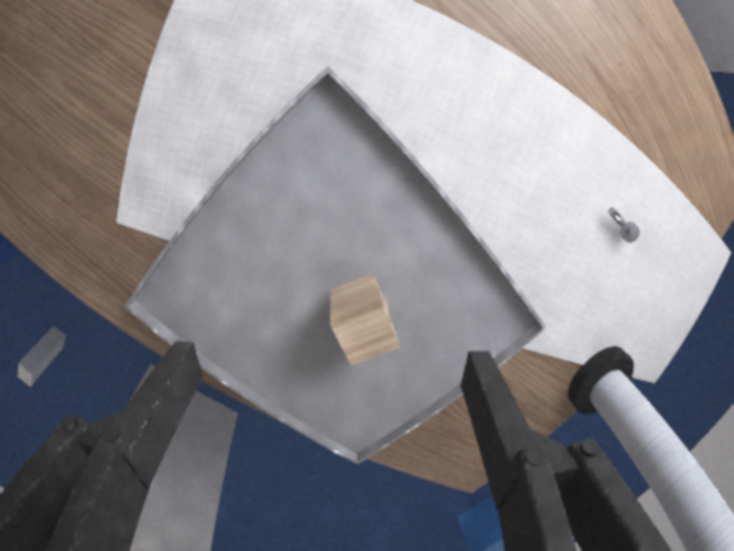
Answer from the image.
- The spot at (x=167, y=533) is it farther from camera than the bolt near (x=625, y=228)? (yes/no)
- yes
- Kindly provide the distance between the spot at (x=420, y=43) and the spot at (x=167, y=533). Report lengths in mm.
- about 1285 mm
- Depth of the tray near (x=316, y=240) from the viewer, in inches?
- about 9.9 in
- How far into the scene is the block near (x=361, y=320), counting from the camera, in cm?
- about 22.4 cm
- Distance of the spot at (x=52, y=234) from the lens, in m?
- about 0.224 m
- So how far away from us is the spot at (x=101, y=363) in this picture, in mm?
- about 1261 mm
